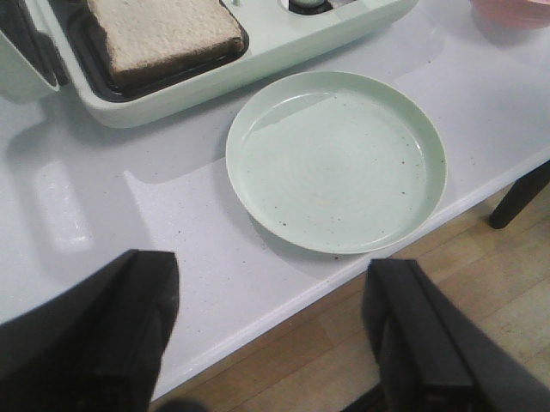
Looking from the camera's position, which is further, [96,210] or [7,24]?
[96,210]

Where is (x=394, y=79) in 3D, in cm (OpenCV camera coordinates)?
(12.1, -10.9, 42.8)

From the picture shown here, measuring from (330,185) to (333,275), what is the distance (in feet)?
0.256

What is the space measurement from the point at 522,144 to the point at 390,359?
372mm

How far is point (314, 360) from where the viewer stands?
101.2cm

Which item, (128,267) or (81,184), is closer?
(128,267)

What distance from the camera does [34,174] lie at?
36.4 cm

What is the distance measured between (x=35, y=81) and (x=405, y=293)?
0.891 ft

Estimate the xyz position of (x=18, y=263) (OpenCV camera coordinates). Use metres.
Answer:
(-0.197, 0.059, 0.326)

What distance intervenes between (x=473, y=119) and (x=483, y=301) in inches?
34.86

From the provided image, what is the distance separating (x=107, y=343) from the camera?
7.9 cm

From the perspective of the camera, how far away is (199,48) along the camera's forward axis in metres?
0.333

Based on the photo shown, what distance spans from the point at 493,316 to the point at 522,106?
87.0 cm

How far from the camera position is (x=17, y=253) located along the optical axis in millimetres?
330

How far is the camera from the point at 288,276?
1.062 ft

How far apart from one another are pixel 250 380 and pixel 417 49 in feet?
2.726

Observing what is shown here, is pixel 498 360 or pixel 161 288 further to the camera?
pixel 161 288

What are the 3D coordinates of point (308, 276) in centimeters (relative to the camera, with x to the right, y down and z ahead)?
(2.5, 6.9, 32.4)

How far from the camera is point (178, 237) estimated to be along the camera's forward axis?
0.339m

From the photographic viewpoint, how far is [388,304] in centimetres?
9.1

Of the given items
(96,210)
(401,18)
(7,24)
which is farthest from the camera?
(401,18)

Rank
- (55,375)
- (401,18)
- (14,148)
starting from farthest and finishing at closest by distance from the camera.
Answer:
(401,18)
(14,148)
(55,375)

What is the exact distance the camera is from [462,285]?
1143mm
